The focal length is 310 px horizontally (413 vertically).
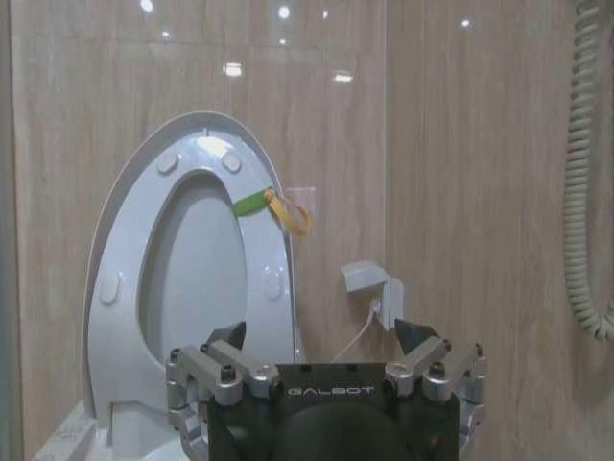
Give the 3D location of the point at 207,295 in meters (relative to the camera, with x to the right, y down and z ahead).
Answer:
(-0.208, 0.092, 0.635)

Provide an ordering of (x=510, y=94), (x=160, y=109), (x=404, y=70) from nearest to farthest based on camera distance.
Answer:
(x=510, y=94) → (x=404, y=70) → (x=160, y=109)

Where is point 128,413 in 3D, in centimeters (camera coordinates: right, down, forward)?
(-34.1, 25.2, 57.9)

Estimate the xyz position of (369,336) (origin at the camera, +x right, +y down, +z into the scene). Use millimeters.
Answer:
(190, 237, 969)

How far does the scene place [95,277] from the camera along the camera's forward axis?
559 mm

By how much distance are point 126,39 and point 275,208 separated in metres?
0.66

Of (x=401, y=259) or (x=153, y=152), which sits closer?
(x=153, y=152)

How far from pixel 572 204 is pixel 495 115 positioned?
194 millimetres

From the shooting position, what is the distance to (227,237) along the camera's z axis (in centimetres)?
64.2

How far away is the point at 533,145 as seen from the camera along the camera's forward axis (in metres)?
0.40

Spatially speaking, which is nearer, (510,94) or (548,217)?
(548,217)

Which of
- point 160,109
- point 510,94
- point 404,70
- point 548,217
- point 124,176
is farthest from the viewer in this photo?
point 160,109

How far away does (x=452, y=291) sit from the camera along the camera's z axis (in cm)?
59.2

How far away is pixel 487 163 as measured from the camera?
0.49m

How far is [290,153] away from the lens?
3.063ft

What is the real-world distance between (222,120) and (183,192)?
139mm

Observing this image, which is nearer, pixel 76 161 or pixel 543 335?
pixel 543 335

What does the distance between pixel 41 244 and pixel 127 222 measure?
51.1cm

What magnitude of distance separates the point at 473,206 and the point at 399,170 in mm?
342

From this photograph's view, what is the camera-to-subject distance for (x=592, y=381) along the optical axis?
12.91 inches

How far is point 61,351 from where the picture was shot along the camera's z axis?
0.89m

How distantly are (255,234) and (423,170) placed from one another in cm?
39.7

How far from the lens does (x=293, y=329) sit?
564mm
